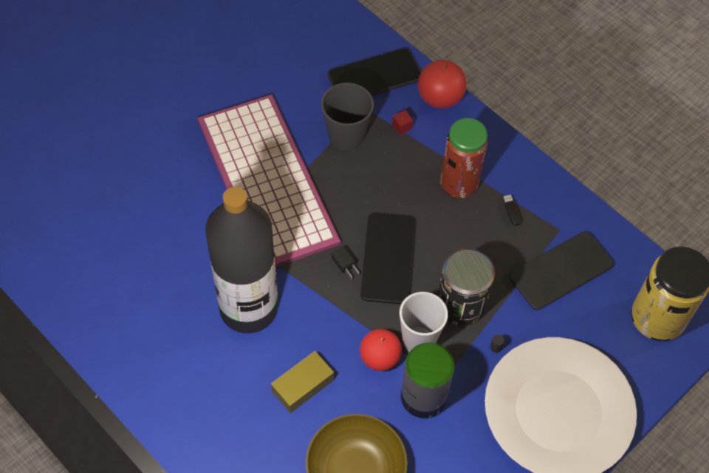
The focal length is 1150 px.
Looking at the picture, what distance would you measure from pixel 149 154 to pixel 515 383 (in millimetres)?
686

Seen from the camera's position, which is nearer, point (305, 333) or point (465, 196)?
point (305, 333)

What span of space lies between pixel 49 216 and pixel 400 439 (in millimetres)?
655

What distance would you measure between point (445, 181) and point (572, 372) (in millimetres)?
356

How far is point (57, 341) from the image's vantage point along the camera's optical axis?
1686 millimetres

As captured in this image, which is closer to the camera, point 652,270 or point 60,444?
point 652,270

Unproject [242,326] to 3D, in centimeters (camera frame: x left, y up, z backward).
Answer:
(16.3, -13.1, -167.9)

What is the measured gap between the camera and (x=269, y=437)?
162.1 centimetres

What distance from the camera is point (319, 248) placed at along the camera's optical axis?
1.76m

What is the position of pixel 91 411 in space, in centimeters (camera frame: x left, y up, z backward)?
(30.4, -20.2, -133.0)

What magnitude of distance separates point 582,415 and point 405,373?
0.28 m

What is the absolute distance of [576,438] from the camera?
162.6cm

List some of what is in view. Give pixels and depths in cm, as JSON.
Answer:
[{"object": "USB stick", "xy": [512, 211], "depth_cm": 180.4}, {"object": "bottle", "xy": [243, 262], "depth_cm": 151.2}]

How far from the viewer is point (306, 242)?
1.76 m

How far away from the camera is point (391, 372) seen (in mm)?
1674

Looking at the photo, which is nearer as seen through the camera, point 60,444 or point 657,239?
point 60,444

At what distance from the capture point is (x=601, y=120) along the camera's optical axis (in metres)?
2.77

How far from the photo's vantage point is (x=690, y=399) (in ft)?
7.92
